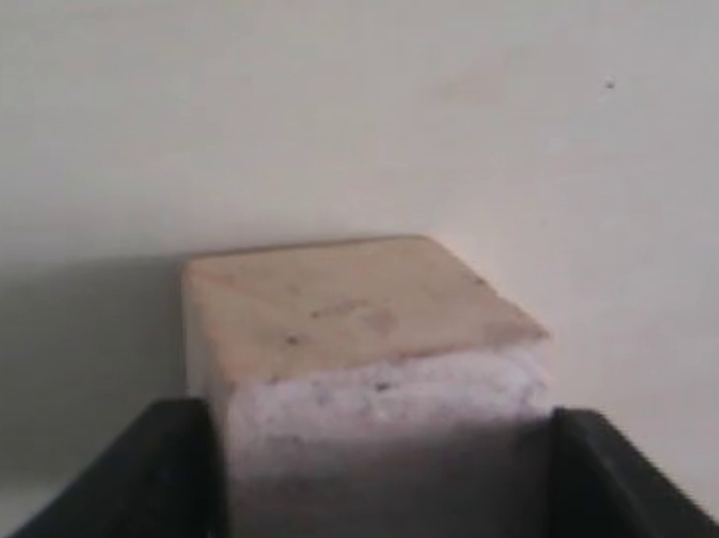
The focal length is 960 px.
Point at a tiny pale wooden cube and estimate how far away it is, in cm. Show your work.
Pixel: (372, 381)
Edges: (224, 470), (546, 422)
Size in the image = √((546 - 224)² + (470 - 422)²) = 326 px
True size ≈ 3.7 cm
Distance = focal length · true size / size in the image = 960 · 3.7 / 326 = 10.9 cm
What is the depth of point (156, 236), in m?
0.139
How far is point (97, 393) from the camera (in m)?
0.144
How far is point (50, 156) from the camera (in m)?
0.133
